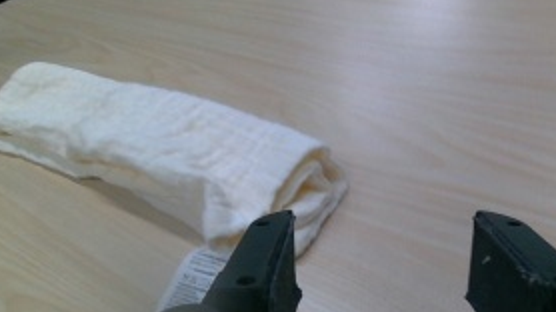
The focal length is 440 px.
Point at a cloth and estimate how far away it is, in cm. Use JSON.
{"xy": [221, 167], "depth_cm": 20.3}
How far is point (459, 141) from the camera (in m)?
0.233
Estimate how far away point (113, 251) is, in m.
0.217
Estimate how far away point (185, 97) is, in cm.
24.2
